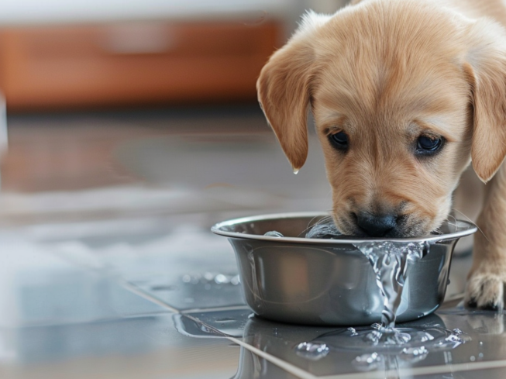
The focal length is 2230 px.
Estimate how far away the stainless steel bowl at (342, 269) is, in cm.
127.5
